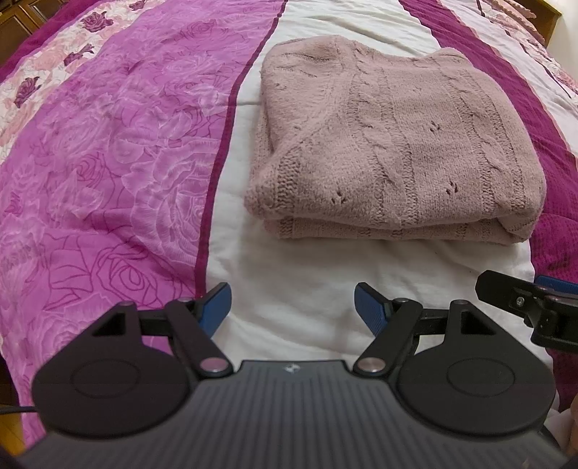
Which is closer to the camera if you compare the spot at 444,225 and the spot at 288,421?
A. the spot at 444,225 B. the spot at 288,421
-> B. the spot at 288,421
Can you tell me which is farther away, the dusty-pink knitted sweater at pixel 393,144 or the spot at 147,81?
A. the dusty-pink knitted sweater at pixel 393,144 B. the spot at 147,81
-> B. the spot at 147,81
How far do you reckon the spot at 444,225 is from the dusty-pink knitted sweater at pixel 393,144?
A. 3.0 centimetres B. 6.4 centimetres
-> B. 6.4 centimetres
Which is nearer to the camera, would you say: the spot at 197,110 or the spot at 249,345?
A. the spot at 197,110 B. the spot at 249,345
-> B. the spot at 249,345
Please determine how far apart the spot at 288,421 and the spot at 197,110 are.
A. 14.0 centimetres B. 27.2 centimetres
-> B. 27.2 centimetres
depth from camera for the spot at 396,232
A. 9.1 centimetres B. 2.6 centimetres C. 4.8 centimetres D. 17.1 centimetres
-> D. 17.1 centimetres
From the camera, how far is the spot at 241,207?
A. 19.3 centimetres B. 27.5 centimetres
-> A. 19.3 centimetres
